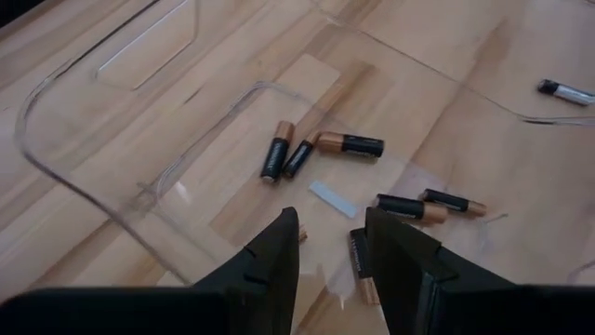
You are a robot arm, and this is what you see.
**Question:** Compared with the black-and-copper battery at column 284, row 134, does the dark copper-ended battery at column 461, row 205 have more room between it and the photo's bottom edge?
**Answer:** no

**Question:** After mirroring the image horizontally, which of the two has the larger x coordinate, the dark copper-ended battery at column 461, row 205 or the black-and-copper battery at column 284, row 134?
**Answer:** the black-and-copper battery

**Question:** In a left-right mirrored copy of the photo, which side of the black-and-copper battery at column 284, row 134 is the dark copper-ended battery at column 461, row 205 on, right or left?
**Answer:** left

